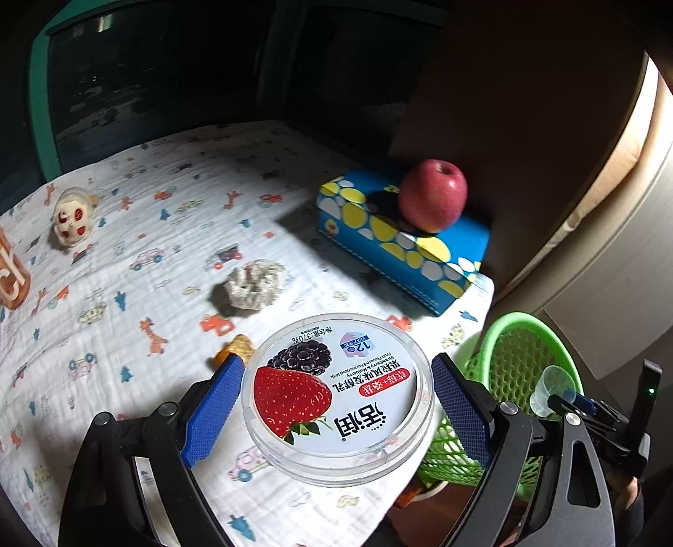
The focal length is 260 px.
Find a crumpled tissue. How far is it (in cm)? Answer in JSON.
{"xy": [257, 284], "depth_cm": 25.5}
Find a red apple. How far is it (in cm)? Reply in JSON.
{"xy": [433, 196], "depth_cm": 25.4}
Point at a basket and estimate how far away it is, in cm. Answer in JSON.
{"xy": [526, 337], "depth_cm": 32.9}
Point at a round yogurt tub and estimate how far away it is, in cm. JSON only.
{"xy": [337, 396], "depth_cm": 9.8}
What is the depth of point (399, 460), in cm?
8.6
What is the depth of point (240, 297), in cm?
25.5
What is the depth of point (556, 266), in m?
0.569
